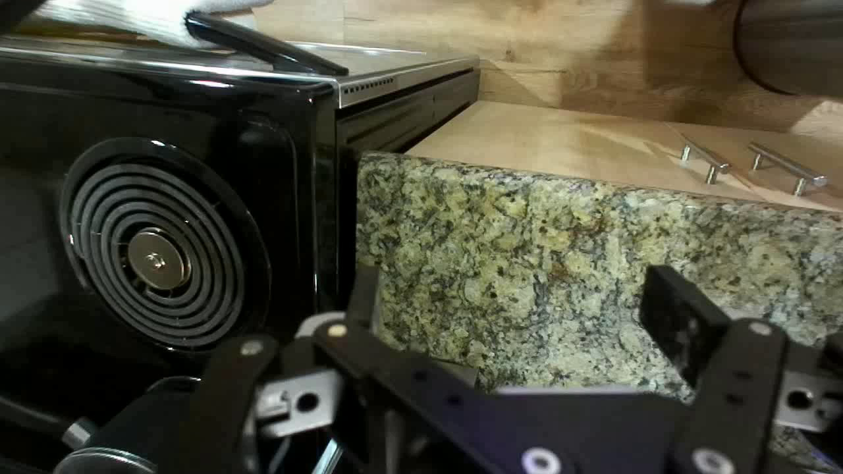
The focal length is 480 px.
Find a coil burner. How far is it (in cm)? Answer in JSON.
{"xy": [159, 257], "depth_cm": 44.6}
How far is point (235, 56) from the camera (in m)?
0.466
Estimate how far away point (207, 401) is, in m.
0.091
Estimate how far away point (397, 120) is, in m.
0.575
